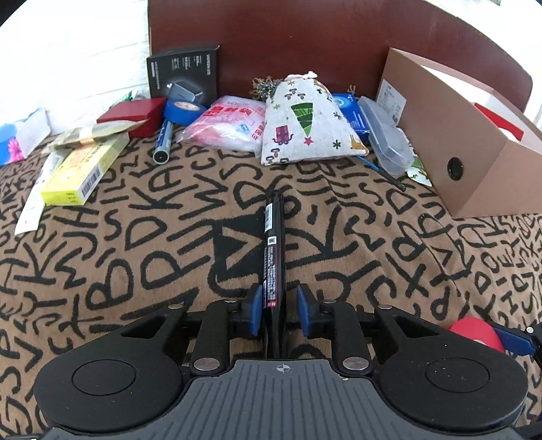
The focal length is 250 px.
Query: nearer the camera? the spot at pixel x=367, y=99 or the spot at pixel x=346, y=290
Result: I'd say the spot at pixel x=346, y=290.
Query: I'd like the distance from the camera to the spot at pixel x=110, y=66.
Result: About 27.9 cm from the camera.
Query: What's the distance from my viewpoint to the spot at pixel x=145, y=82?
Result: The depth is 32.3 cm.
